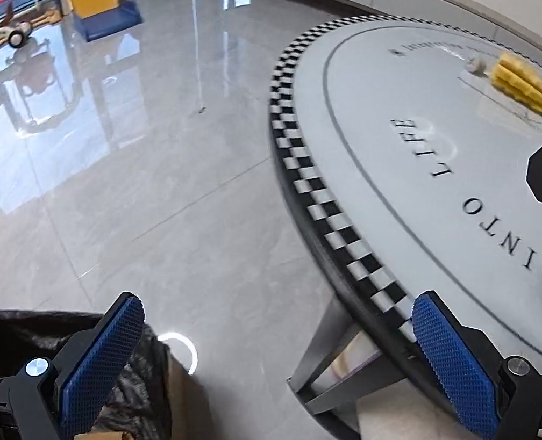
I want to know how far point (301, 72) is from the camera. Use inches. 13.1 inches.
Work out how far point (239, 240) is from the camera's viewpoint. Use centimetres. 68.5 centimetres.
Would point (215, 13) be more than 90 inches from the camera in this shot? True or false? False.
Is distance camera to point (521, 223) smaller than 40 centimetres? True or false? True.
